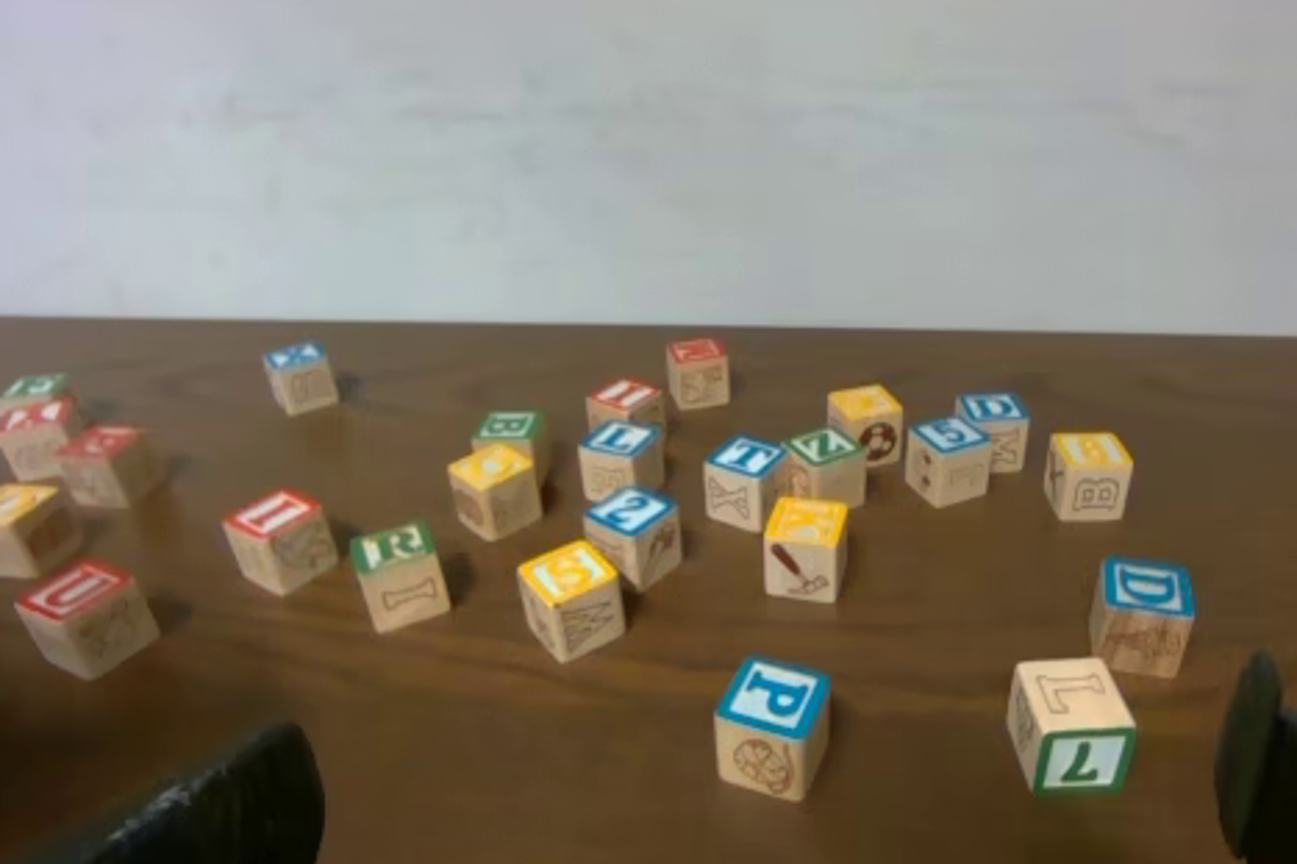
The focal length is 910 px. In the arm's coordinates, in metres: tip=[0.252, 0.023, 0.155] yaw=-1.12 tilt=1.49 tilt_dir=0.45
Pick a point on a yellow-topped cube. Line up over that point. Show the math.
Yellow-topped cube: pixel (1087, 457)
Spot straight below the gripper: below the image
Error right in the image ≈ 0.142 m
Error up in the image ≈ 0.299 m
Image right, in the arm's axes = (cos(yaw), sin(yaw)) = (cos(-1.12), sin(-1.12)) = (0.436, -0.900)
Image up, in the arm's axes = (-sin(yaw), cos(yaw)) = (0.900, 0.436)
Move = error right * image right + error up * image up = 0.142 * (0.436, -0.900) + 0.299 * (0.900, 0.436) = (0.331, 0.003) m
Goal = tip + move = (0.252, 0.023) + (0.331, 0.003) = (0.583, 0.026) m
Length of the move = sqrt(0.331^2 + 0.003^2) = 0.331 m
Lined up before moving (within 0.02 m)? 0.331 >= 0.02, so no
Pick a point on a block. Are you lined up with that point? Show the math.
Block: pixel (773, 715)
Spot straight below the gripper: below the image
Error right in the image ≈ -0.003 m
Error up in the image ≈ 0.145 m
Image right, in the arm's axes = (cos(yaw), sin(yaw)) = (cos(-1.12), sin(-1.12)) = (0.436, -0.900)
Image up, in the arm's axes = (-sin(yaw), cos(yaw)) = (0.900, 0.436)
Move = error right * image right + error up * image up = -0.003 * (0.436, -0.900) + 0.145 * (0.900, 0.436) = (0.129, 0.066) m
Goal = tip + move = (0.252, 0.023) + (0.129, 0.066) = (0.381, 0.089) m
Length of the move = sqrt(0.129^2 + 0.066^2) = 0.145 m
Lined up (within 0.02 m)? 0.145 >= 0.02, so no
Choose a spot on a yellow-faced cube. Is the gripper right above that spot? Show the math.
Yellow-faced cube: pixel (567, 582)
Spot straight below the gripper: below the image
Error right in the image ≈ -0.081 m
Error up in the image ≈ 0.212 m
Image right, in the arm's axes = (cos(yaw), sin(yaw)) = (cos(-1.12), sin(-1.12)) = (0.436, -0.900)
Image up, in the arm's axes = (-sin(yaw), cos(yaw)) = (0.900, 0.436)
Move = error right * image right + error up * image up = -0.081 * (0.436, -0.900) + 0.212 * (0.900, 0.436) = (0.155, 0.165) m
Goal = tip + move = (0.252, 0.023) + (0.155, 0.165) = (0.407, 0.188) m
Length of the move = sqrt(0.155^2 + 0.165^2) = 0.226 m
Lined up (within 0.02 m)? 0.226 >= 0.02, so no
